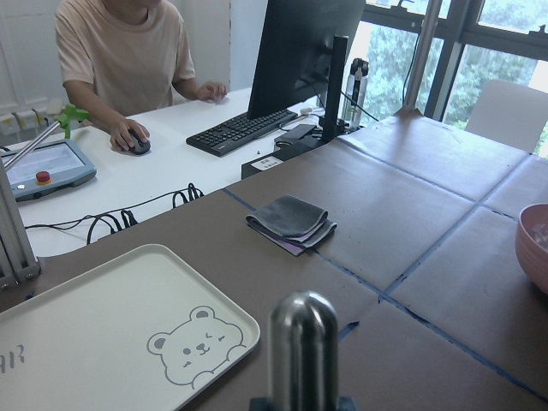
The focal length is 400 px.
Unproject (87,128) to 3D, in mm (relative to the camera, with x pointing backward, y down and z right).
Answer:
(-1287, -258, -603)

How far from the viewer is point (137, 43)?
1378mm

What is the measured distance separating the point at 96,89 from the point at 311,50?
2.523ft

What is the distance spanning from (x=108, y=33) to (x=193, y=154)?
1.740ft

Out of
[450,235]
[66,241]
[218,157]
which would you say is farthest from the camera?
[218,157]

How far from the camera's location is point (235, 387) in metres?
0.472

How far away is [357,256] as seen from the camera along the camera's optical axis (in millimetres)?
694

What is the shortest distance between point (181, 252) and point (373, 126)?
2.567ft

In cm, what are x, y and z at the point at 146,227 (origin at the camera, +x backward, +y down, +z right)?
(-71.8, 3.5, -23.0)

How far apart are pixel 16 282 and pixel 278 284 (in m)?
0.383

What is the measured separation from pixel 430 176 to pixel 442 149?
0.188 meters

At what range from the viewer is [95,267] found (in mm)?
622

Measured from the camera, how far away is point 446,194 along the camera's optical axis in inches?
35.26

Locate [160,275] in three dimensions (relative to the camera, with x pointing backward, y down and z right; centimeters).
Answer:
(-61.8, 10.5, -17.6)

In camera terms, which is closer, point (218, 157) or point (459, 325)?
point (459, 325)

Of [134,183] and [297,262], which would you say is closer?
[297,262]

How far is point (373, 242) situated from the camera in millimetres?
730

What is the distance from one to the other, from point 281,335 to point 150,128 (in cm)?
131.6

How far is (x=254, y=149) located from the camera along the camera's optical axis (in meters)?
1.249

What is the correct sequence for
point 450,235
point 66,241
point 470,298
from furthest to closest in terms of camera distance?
1. point 66,241
2. point 450,235
3. point 470,298

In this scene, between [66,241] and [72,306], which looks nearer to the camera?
[72,306]

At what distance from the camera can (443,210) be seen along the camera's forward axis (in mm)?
840

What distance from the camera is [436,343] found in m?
0.550
